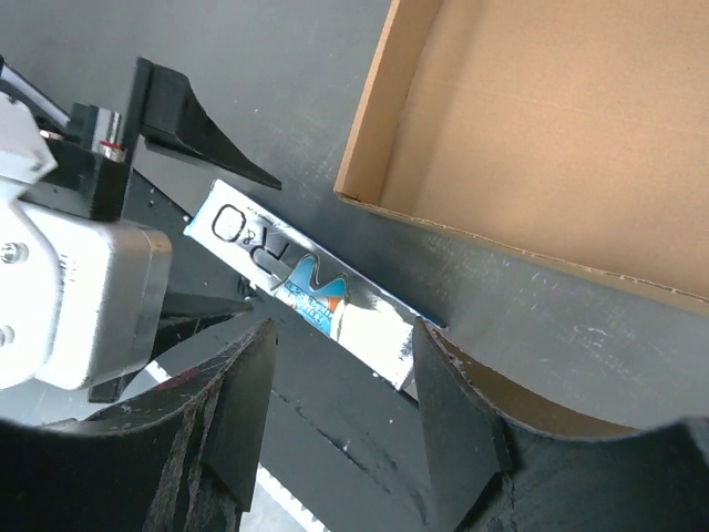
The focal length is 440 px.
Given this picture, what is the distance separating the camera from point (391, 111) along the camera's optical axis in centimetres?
28.6

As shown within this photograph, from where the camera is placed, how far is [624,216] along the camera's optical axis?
0.847 feet

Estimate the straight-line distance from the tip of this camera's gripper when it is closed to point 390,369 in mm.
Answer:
123

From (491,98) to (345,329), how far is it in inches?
7.06

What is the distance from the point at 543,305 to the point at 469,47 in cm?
17.9

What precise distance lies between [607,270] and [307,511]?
264 millimetres

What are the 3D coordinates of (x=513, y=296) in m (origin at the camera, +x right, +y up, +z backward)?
(0.103, -0.017, -0.279)

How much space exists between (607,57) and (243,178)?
26.4 centimetres

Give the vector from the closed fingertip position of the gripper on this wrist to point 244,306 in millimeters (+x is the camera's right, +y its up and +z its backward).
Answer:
(-64, -2, -118)

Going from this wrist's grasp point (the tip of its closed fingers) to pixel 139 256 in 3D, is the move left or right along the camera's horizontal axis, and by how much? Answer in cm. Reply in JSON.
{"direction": "left", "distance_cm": 5.1}

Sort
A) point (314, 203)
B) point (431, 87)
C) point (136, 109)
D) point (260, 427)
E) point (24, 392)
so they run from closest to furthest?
point (260, 427), point (136, 109), point (431, 87), point (314, 203), point (24, 392)

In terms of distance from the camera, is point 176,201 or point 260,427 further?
point 176,201

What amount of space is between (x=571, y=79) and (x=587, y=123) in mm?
31

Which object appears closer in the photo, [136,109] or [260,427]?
[260,427]

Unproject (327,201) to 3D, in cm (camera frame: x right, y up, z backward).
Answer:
(-2.0, 5.1, -32.2)

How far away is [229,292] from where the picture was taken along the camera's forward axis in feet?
1.13

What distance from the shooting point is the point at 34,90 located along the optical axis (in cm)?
42.1

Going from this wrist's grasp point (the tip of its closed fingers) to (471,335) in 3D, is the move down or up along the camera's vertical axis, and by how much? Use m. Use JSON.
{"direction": "down", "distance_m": 0.023}

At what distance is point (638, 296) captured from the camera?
0.26 meters

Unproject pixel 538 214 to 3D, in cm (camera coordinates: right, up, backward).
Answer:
(11.7, 3.5, -27.3)

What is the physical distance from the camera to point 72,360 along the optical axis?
0.330ft

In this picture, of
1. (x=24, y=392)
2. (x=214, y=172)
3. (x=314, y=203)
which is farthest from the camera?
(x=24, y=392)

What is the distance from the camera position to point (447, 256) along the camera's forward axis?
29.3 cm

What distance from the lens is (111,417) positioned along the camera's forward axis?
7.1cm

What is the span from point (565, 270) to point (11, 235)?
10.37 inches

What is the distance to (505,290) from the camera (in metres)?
0.28

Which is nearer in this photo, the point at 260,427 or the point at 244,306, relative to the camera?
the point at 260,427
